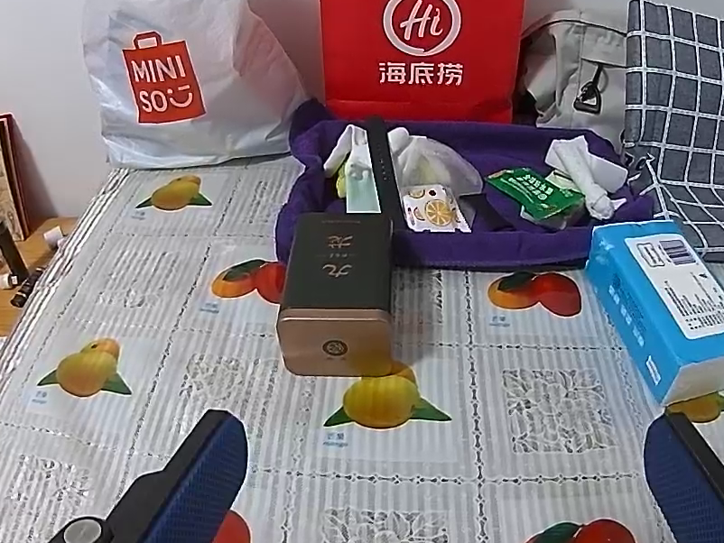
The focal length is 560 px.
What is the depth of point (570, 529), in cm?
32.3
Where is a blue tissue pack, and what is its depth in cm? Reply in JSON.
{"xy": [672, 309], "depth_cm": 39.8}
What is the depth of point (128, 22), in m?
0.45
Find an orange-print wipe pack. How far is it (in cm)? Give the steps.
Location: (438, 210)
Edge pixels: (403, 209), (459, 209)
Apparent size = 459 - 403 = 56 px
Actual size ≈ 5.5 cm
Distance from the camera = focal length · actual size / apparent size = 560 · 5.5 / 56 = 55.0 cm
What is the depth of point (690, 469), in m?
0.09
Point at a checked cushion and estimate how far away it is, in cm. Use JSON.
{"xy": [718, 120], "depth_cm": 59.8}
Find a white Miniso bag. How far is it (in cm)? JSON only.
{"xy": [176, 48], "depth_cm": 47.2}
